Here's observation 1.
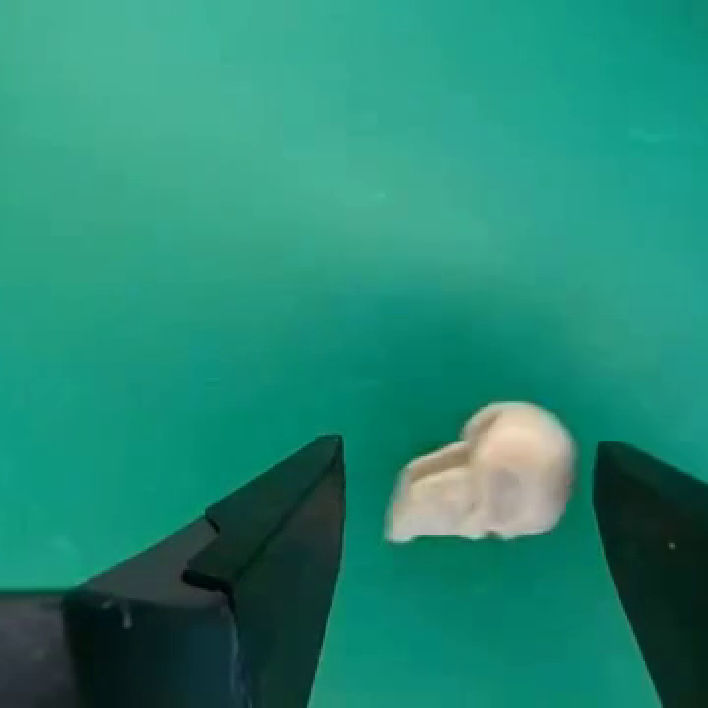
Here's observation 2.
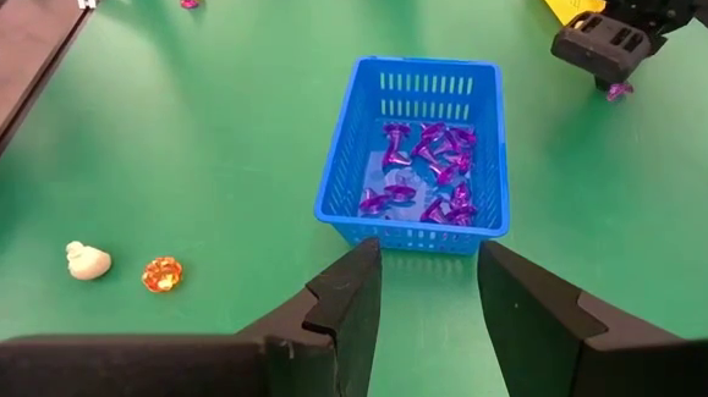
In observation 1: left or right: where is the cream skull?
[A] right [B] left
A

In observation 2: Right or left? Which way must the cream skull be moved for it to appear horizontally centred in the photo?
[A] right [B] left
A

